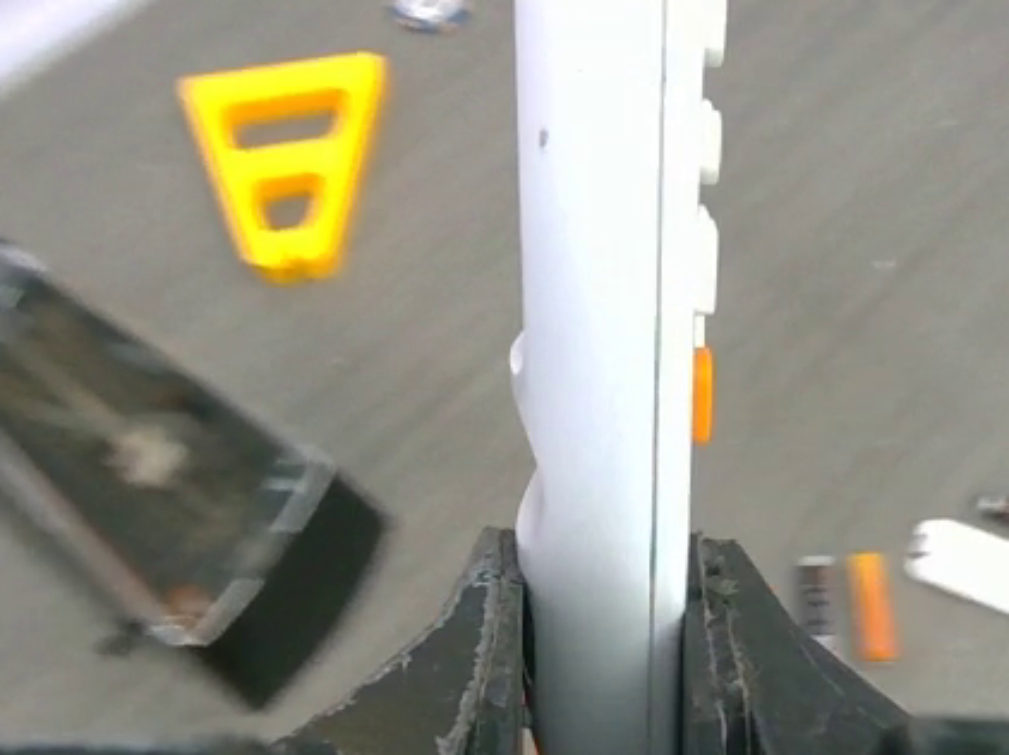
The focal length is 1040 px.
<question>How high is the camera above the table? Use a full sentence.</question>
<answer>The camera is 39.7 cm above the table.</answer>
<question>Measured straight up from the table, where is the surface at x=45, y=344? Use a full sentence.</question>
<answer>Measured up from the table, the surface at x=45, y=344 is at 17.6 cm.</answer>
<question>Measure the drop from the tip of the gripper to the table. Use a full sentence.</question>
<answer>The fingertips are 25.5 cm off the table.</answer>
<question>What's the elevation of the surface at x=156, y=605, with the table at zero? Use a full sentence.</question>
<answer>Measured up from the table, the surface at x=156, y=605 is at 8.1 cm.</answer>
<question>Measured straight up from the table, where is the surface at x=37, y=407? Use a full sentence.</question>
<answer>The surface at x=37, y=407 is 16.5 cm above the table.</answer>
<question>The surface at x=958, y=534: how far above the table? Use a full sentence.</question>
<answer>The surface at x=958, y=534 is 0.0 cm above the table.</answer>
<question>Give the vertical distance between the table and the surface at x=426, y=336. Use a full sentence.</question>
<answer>Relative to the table, the height of the surface at x=426, y=336 is 0.0 cm.</answer>
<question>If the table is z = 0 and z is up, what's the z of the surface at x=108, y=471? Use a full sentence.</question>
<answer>Relative to the table, the height of the surface at x=108, y=471 is 13.3 cm.</answer>
